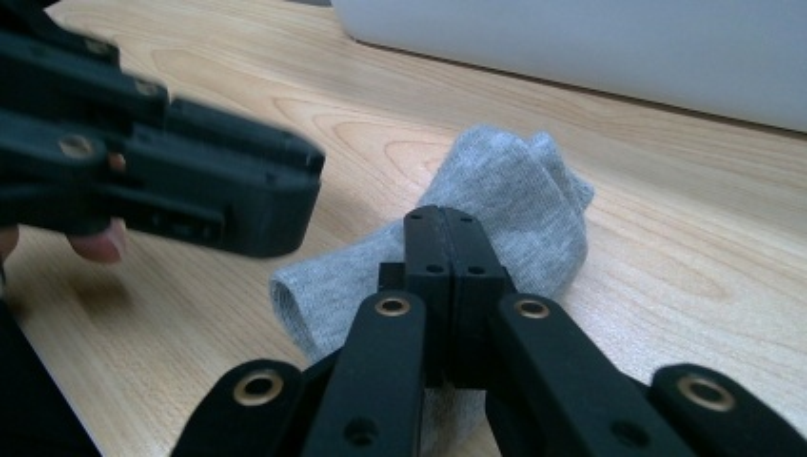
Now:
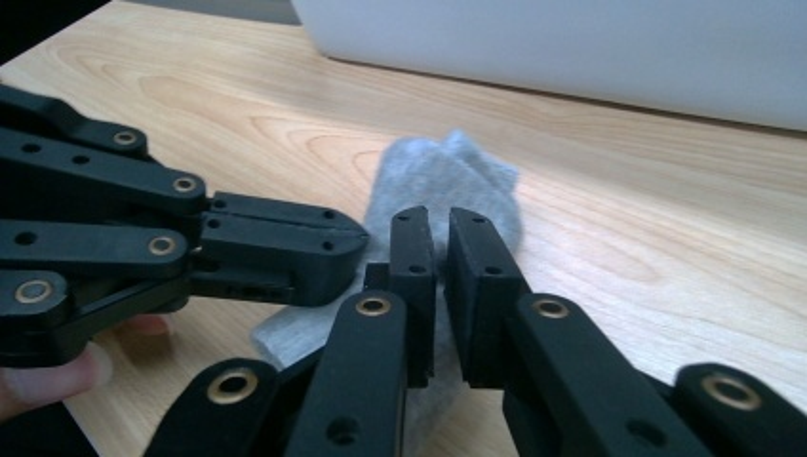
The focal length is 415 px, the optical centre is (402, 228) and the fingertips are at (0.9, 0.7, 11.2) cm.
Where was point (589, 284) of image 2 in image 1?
[648, 297]
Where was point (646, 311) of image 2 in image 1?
[713, 330]
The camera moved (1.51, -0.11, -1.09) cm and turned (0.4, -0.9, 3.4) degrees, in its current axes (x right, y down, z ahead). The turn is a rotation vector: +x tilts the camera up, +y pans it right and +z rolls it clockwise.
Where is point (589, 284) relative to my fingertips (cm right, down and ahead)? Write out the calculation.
Same point in image 1: (648, 297)
Lens distortion: small
Corrected for the turn = (648, 297) rotated by (-0.4, 0.9, -3.4) degrees = (661, 286)
Parallax in x = 661 - 589 = 72 px
Pixels from centre = 661 - 402 = 259 px
Depth = (focal length * move right - pixels from centre * move ahead) / parallax = (415 * 1.51 - 259 * (-1.09)) / 72 = (626.65 - (-282.31)) / 72 = 908.96 / 72 = 12.6 cm
Right of the camera = (x - centre x) * depth / focal length = (589 - 402) * 12.6 / 415 = 5.7 cm
Down from the camera = (y - centre y) * depth / focal length = (284 - 228) * 12.6 / 415 = 1.7 cm
Offset = (right, down, depth) - fingertips = (5.7, 1.7, 12.6) - (0.9, 0.7, 11.2) = (4.8, 1.0, 1.4) cm
Would the fingertips close on that exact spot? maybe
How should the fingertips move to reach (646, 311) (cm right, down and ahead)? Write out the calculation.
Same point in image 1: (713, 330)
Lens distortion: small
Corrected for the turn = (713, 330) rotated by (-0.4, 0.9, -3.4) degrees = (730, 315)
Parallax in x = 730 - 646 = 84 px
Pixels from centre = 730 - 402 = 328 px
Depth = (focal length * move right - pixels from centre * move ahead) / parallax = (415 * 1.51 - 328 * (-1.09)) / 84 = (626.65 - (-357.52)) / 84 = 984.17 / 84 = 11.7 cm
Right of the camera = (x - centre x) * depth / focal length = (646 - 402) * 11.7 / 415 = 6.9 cm
Down from the camera = (y - centre y) * depth / focal length = (311 - 228) * 11.7 / 415 = 2.3 cm
Offset = (right, down, depth) - fingertips = (6.9, 2.3, 11.7) - (0.9, 0.7, 11.2) = (6.0, 1.6, 0.5) cm
Would the fingertips close on that exact spot? no
